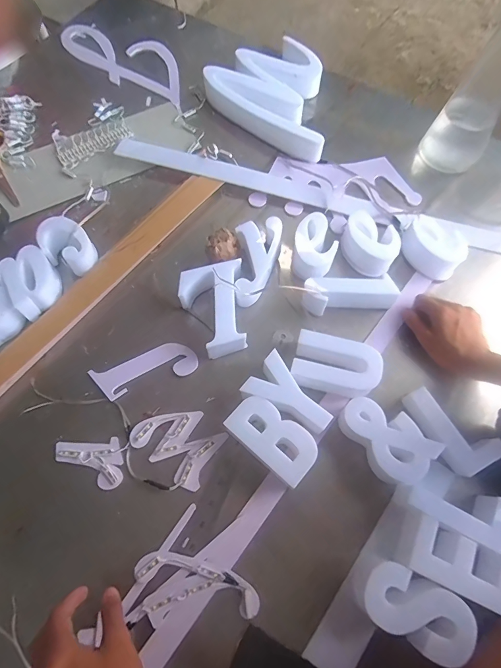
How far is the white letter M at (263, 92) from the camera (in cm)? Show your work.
Edges: (286, 36), (286, 154)
Physical size ≈ 22.2 cm
Apparent size = 154 − 36 = 118 px
Focal length ≈ 370 px
Distance from the camera = focal length × physical size / apparent size = 370 × 22.2 / 118 = 69.6 cm
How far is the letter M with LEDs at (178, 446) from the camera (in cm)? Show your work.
Edges: (132, 428), (199, 487)
Physical size ≈ 11.2 cm
Apparent size = √((199 − 132)² + (487 − 428)²) = 89 px
Distance from the camera = focal length × physical size / apparent size = 370 × 11.2 / 89 = 46.6 cm
